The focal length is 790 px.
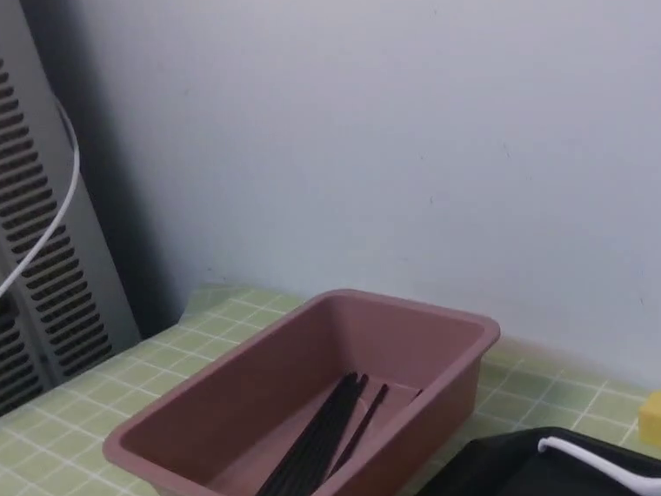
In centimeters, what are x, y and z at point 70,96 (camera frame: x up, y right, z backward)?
(21.5, -36.7, -117.8)

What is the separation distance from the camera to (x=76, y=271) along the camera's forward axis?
1.142 meters

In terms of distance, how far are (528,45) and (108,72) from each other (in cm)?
63.6

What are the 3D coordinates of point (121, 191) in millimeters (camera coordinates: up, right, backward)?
(83, -305, -1203)

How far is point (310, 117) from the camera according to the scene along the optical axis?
0.851m

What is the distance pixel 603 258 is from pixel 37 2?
33.25 inches

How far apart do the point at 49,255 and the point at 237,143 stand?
0.335 m

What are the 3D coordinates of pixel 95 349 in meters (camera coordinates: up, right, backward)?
(-0.148, -0.340, -1.184)

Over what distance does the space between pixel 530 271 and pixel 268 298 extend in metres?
0.393

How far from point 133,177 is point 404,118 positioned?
531mm

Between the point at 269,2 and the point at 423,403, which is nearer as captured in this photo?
the point at 423,403

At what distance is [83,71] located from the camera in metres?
1.123

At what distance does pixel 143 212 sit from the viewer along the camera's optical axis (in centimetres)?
118.5

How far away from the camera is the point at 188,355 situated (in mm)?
926

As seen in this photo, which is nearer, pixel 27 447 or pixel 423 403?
pixel 423 403

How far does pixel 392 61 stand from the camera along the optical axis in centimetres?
74.1

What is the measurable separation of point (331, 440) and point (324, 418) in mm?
37

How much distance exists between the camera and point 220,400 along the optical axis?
0.712m

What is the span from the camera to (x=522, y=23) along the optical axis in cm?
63.2

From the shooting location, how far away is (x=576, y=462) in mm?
610
